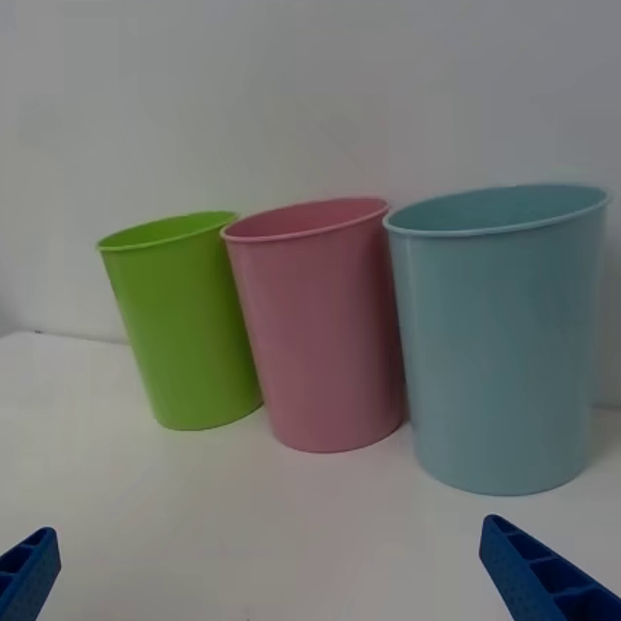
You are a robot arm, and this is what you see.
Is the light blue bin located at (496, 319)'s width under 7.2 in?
Yes
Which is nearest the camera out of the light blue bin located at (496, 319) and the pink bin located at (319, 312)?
light blue bin
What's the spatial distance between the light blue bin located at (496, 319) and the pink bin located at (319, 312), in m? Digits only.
0.157
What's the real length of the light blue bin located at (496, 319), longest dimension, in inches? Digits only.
10.5
